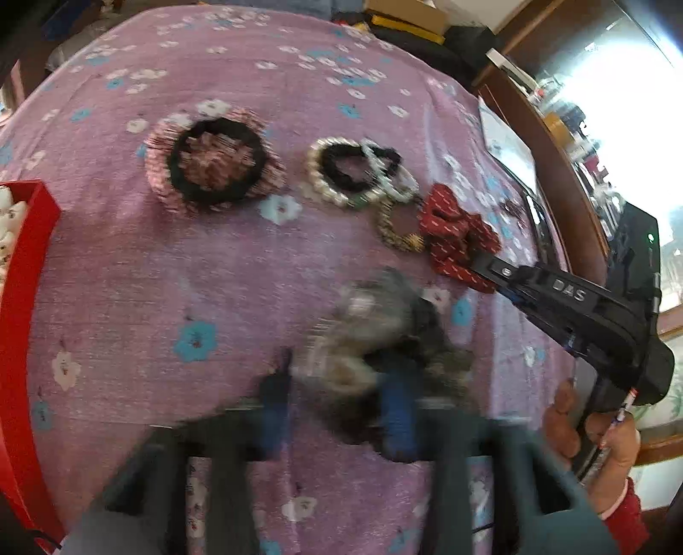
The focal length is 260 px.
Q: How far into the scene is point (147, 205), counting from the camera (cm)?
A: approximately 12cm
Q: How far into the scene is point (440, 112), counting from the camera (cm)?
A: approximately 30cm
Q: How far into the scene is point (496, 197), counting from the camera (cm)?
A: approximately 28cm
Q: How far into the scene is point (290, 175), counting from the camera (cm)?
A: approximately 17cm
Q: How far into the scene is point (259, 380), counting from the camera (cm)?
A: approximately 12cm
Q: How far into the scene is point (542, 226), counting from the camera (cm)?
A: approximately 32cm
